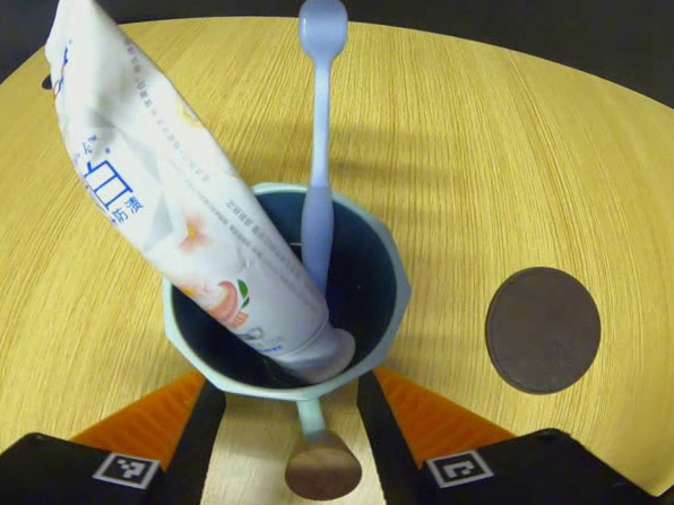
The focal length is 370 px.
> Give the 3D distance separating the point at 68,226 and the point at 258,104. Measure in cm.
Roughly 20.2 cm.
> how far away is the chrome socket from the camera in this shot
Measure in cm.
I can't see the chrome socket here.
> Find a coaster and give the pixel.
544,329
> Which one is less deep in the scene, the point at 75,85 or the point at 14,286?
The point at 75,85.
